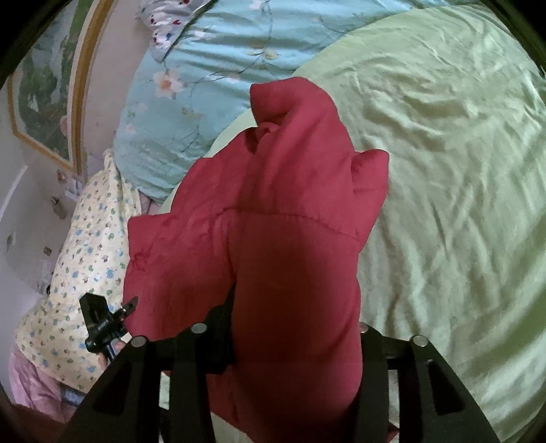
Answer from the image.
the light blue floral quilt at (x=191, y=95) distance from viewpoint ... 433 millimetres
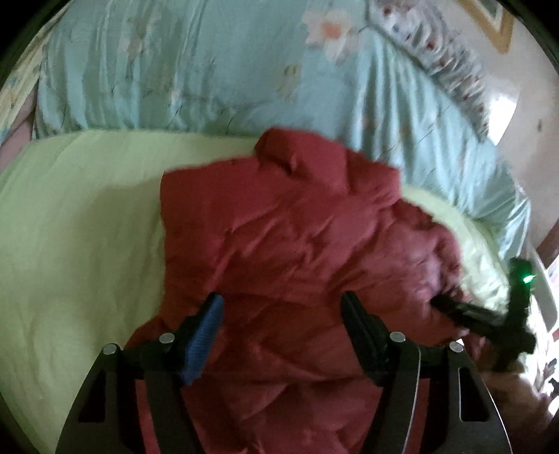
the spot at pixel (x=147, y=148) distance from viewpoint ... 268 millimetres
